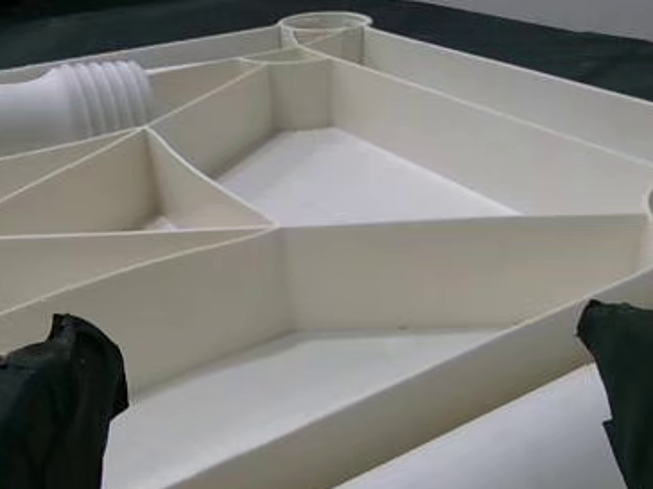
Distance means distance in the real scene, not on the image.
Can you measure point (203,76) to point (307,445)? About 24.8cm.
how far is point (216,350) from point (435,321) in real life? About 6.3cm.
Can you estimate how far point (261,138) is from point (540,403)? About 24.2cm.
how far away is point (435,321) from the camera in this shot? About 21.3cm.
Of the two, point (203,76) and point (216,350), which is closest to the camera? Point (216,350).
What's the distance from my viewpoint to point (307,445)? About 13.1cm.
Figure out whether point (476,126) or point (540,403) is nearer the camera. Point (540,403).
